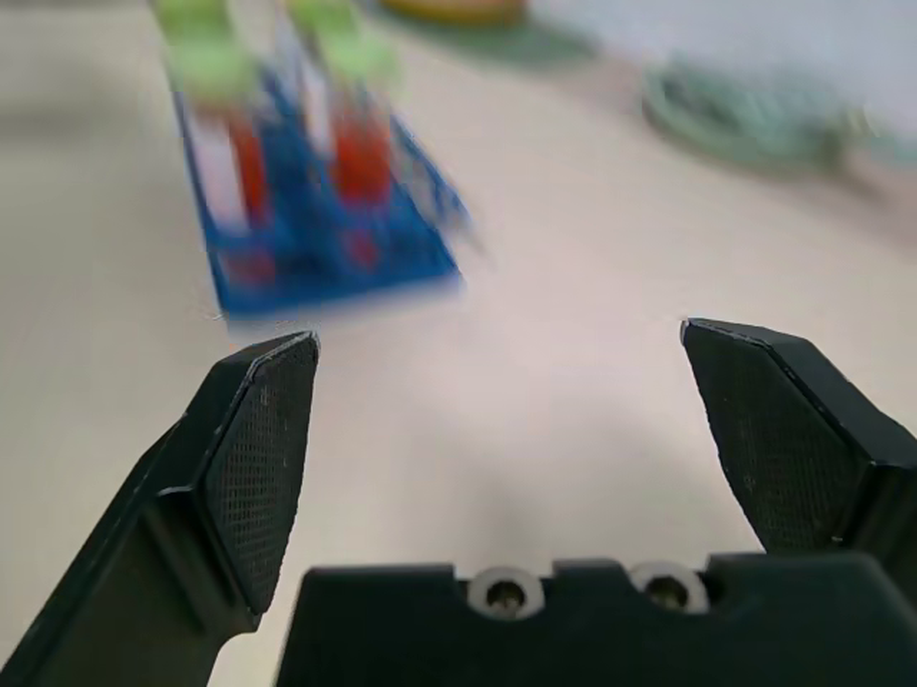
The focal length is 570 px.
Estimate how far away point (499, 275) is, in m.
0.304
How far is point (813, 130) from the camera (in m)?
0.438
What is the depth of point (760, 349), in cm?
7.9
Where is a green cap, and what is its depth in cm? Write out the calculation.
Position in the image: (211, 67)
Edge pixels: (169, 70), (257, 70)
Apparent size = 257 - 169 = 88 px
Actual size ≈ 3.5 cm
Depth = focal length * actual size / apparent size = 570 * 3.5 / 88 = 22.7 cm
